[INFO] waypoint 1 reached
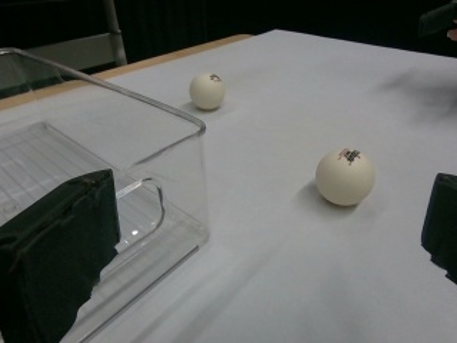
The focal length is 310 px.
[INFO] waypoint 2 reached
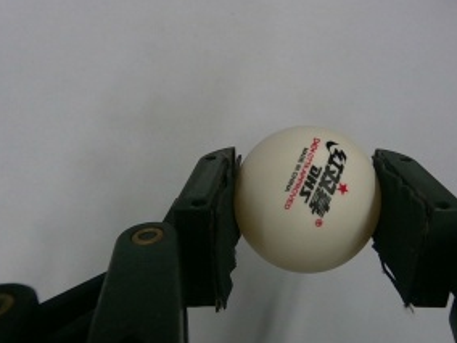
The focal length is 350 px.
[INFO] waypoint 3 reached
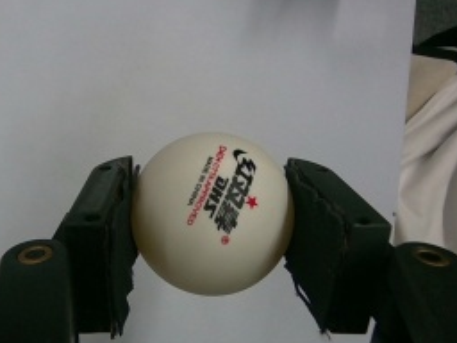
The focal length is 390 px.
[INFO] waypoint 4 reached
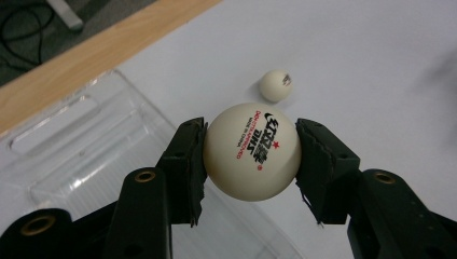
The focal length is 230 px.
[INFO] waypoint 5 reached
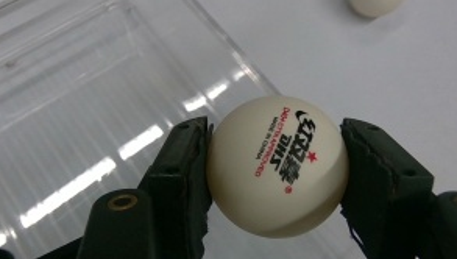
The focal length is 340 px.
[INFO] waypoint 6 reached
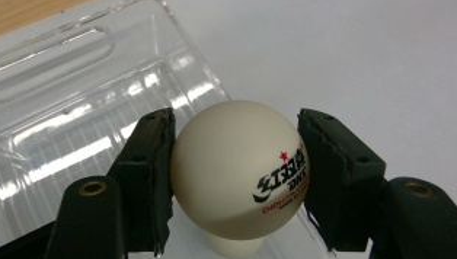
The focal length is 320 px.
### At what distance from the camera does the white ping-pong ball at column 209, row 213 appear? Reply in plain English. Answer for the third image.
Around 0.072 metres.

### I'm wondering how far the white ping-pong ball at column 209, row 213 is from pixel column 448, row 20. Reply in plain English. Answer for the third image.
That's roughly 1.310 metres.

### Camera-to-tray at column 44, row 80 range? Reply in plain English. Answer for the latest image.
Close to 0.230 metres.

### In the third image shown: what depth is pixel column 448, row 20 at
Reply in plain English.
I'd say 1.157 metres.

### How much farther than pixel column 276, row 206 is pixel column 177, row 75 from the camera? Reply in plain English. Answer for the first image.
Around 0.238 metres deeper.

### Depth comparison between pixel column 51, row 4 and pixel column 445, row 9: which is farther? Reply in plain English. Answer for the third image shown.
Looks like pixel column 445, row 9.

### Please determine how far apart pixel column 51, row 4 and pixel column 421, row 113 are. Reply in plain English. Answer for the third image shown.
Around 0.306 metres.

